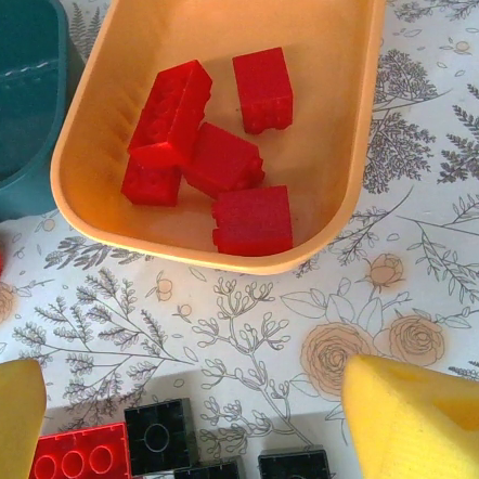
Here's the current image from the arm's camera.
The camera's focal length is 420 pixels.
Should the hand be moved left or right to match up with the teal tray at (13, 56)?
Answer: left
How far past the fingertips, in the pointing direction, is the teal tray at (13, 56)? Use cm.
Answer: 29.8 centimeters
